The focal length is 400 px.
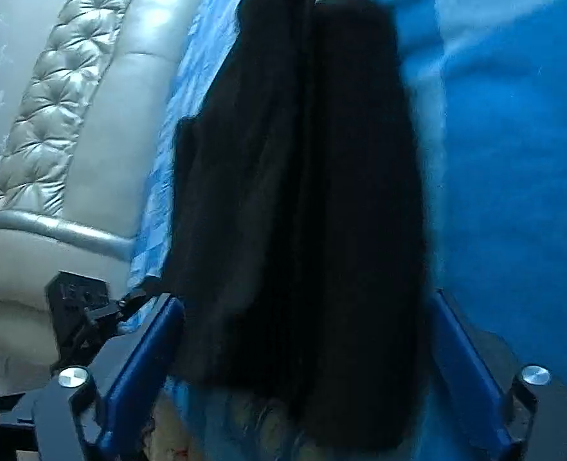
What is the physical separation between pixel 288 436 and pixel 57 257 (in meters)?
1.084

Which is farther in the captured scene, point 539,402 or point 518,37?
point 518,37

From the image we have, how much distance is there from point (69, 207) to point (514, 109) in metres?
1.225

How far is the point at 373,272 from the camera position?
12.7 centimetres

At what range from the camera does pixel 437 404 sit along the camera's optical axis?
0.360 ft

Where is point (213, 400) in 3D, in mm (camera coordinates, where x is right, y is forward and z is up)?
(-57, 294, -137)

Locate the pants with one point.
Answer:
(324,163)

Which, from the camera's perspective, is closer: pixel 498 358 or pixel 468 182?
pixel 498 358

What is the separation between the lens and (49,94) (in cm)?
114.8

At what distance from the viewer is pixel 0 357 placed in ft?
4.041

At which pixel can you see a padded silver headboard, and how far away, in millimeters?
(92, 86), 1175 millimeters

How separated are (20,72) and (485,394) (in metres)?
1.807

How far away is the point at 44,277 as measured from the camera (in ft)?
3.331

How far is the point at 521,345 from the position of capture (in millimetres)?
88

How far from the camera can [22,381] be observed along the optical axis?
1.247m

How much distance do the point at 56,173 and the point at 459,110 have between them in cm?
126.3

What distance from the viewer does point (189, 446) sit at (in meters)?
1.111

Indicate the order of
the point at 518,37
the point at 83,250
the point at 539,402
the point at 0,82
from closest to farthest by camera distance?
1. the point at 539,402
2. the point at 518,37
3. the point at 83,250
4. the point at 0,82

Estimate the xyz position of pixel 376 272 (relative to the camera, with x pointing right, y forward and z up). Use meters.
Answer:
(0.030, 0.127, -0.014)

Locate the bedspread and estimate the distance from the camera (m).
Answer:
(562, 34), 0.084 m
